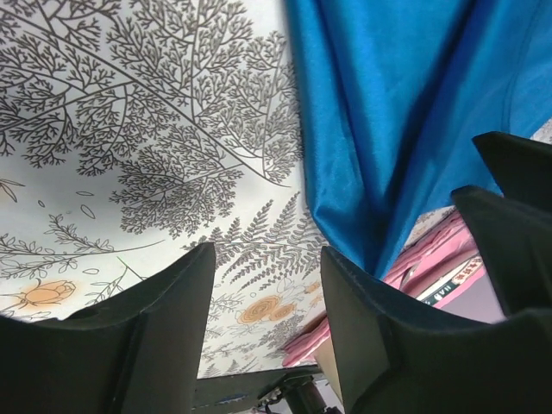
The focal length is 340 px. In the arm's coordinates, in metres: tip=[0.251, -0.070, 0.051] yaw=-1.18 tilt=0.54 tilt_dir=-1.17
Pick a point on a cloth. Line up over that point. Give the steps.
Cloth: pixel (405, 79)
Going straight down, the gripper lands at: (230, 199)
Offset right in the image ≈ 0.094 m
Offset up in the image ≈ 0.042 m
Image right, in the arm's axes = (cos(yaw), sin(yaw)) = (cos(-1.18), sin(-1.18)) = (0.381, -0.925)
Image up, in the arm's axes = (-sin(yaw), cos(yaw)) = (0.925, 0.381)
Move = offset right · image right + offset up · image up = 0.094 · (0.381, -0.925) + 0.042 · (0.925, 0.381) = (0.075, -0.071) m
Target = tip + move = (0.251, -0.070) + (0.075, -0.071) = (0.326, -0.141) m
Distance to move = √(0.075² + (-0.071)²) = 0.103 m
Lined up to begin with (within 0.02 m)? 0.103 ≥ 0.02, so no
